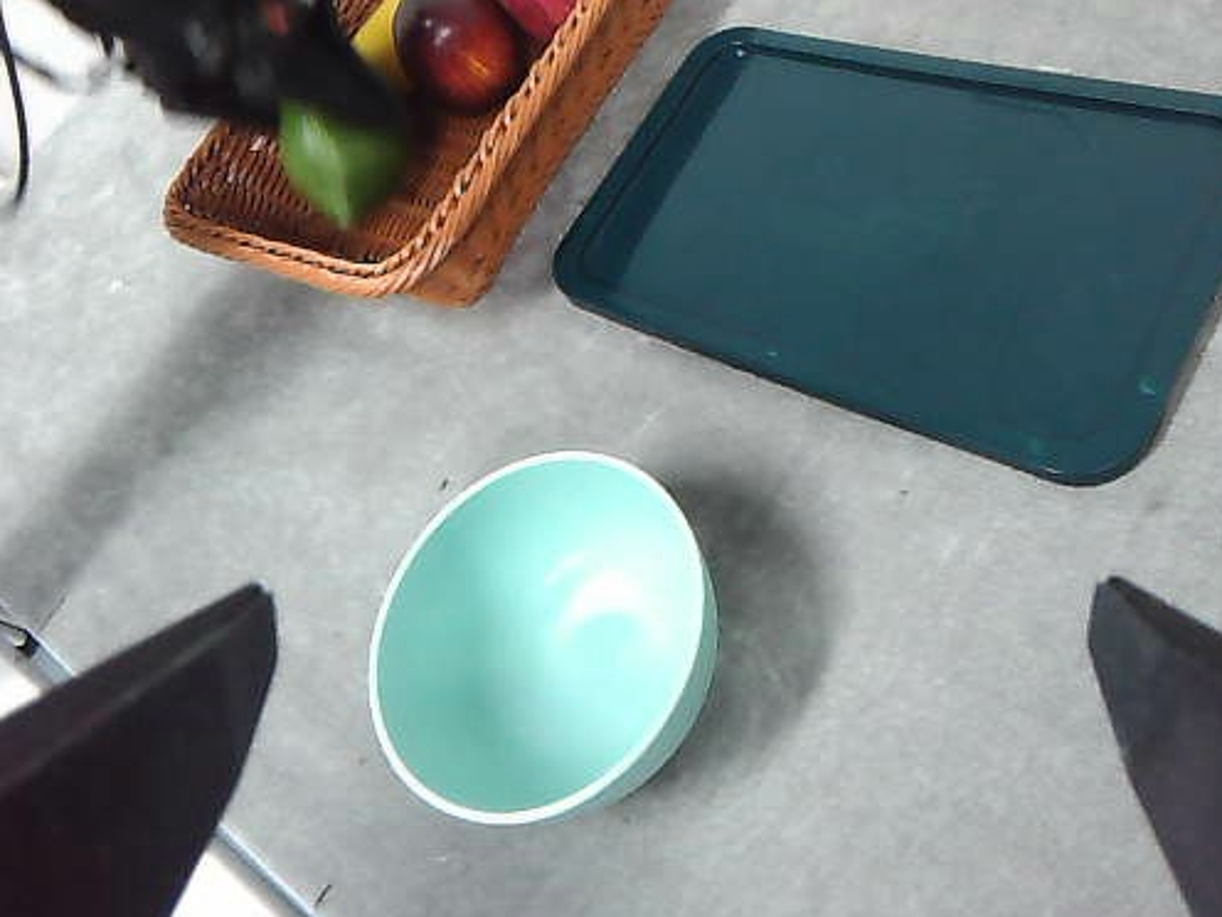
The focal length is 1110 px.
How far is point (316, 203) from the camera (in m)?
0.539
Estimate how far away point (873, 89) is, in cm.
48.7
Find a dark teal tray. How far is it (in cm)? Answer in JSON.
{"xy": [920, 242], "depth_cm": 43.6}
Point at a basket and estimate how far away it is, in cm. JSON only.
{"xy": [501, 129], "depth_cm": 48.0}
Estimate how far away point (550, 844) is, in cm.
37.5
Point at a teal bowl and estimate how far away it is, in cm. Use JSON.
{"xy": [538, 632], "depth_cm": 40.8}
